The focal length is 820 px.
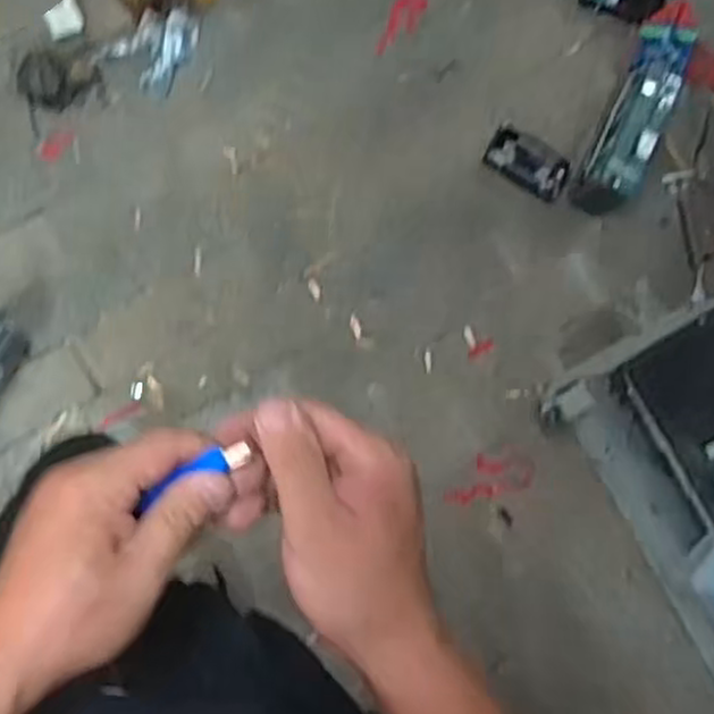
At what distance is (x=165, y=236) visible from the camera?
143.9 centimetres

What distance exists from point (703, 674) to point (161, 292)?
3.816 ft

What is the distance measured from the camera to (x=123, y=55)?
1.426 metres

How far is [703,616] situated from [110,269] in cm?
118.2

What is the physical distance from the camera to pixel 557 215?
1.588 m

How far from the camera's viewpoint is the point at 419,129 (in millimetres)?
1539

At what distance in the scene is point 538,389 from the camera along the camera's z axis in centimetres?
155.7

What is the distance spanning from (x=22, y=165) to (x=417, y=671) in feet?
4.153

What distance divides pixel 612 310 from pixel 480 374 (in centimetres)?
27.3

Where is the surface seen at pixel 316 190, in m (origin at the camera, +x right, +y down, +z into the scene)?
(-0.085, -0.302, 1.503)

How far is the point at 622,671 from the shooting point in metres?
1.589

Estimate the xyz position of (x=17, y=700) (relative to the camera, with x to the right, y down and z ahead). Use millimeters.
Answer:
(-149, 151, 338)

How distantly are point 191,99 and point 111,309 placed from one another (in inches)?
16.22

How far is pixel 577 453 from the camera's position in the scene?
1569 mm

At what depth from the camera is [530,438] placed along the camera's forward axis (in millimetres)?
1578

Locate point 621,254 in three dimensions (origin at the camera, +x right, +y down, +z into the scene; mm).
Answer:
(471, -188, 1625)

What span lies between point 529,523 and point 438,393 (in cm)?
32.3

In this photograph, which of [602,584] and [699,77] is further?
[699,77]

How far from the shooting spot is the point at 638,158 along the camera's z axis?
61.17 inches
